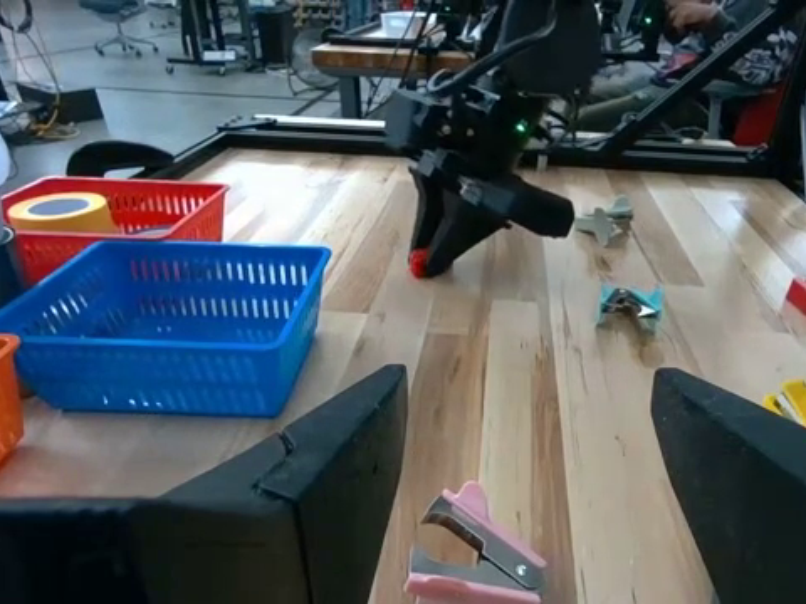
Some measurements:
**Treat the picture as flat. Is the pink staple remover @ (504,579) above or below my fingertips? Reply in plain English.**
In the picture, the pink staple remover @ (504,579) is below the fingertips.

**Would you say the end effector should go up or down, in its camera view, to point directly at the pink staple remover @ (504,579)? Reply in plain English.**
In the wrist camera frame, the gripper points at the pink staple remover @ (504,579) by going down.

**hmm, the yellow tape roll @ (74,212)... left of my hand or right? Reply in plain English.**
For alignment with the yellow tape roll @ (74,212), the direction of travel is left.

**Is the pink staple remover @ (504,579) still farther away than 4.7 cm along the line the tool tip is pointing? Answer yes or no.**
yes

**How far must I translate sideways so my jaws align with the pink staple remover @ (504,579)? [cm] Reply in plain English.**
Relative to the jaws, the side-to-side position of the pink staple remover @ (504,579) is 0.2 cm left.

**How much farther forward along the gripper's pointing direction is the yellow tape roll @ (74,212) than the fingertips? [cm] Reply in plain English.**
Ignoring sideways offset, the yellow tape roll @ (74,212) is ahead of the fingertips along the gripper's pointing direction by 30.5 cm.

